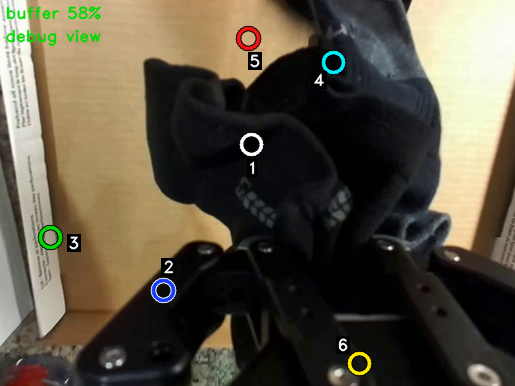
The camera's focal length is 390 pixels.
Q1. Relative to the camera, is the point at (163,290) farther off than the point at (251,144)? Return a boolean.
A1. false

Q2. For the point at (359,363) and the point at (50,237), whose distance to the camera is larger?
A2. the point at (50,237)

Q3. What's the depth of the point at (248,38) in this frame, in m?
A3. ~0.288 metres

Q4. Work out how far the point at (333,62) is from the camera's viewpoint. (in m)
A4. ~0.137 metres

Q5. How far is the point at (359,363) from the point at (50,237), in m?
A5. ~0.312 metres

